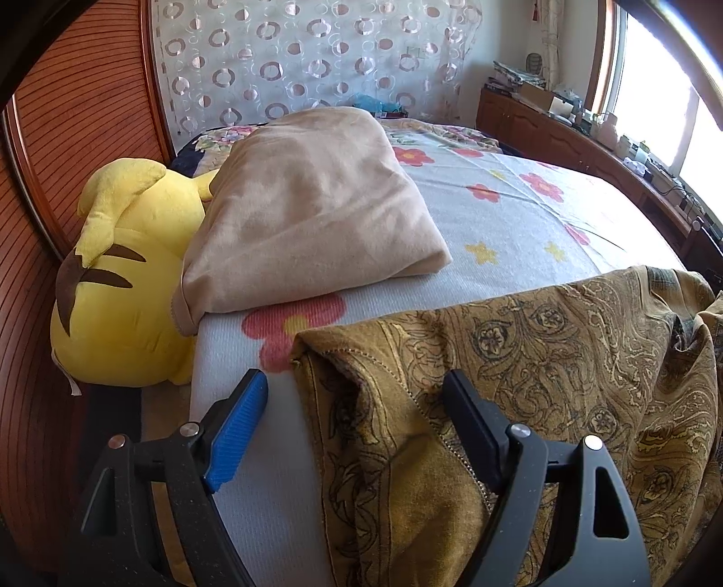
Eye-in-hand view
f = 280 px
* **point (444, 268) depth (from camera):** 164 mm
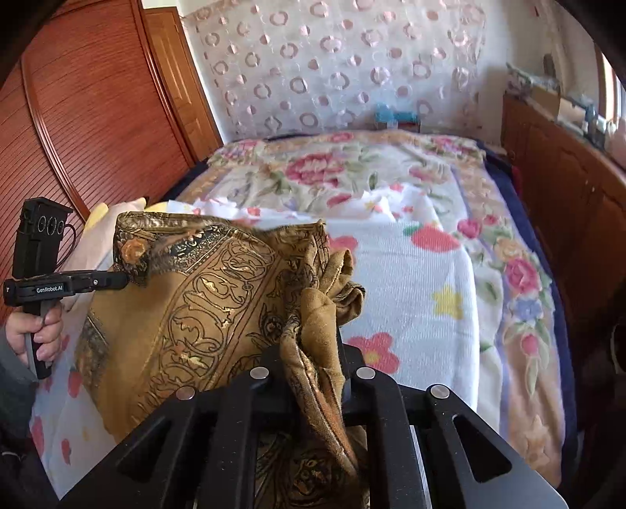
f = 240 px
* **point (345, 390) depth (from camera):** 73 mm
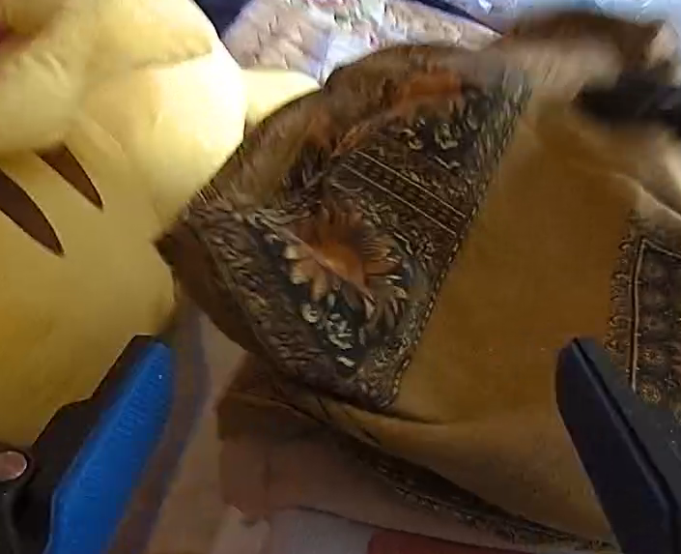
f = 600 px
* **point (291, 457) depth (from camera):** 174 mm
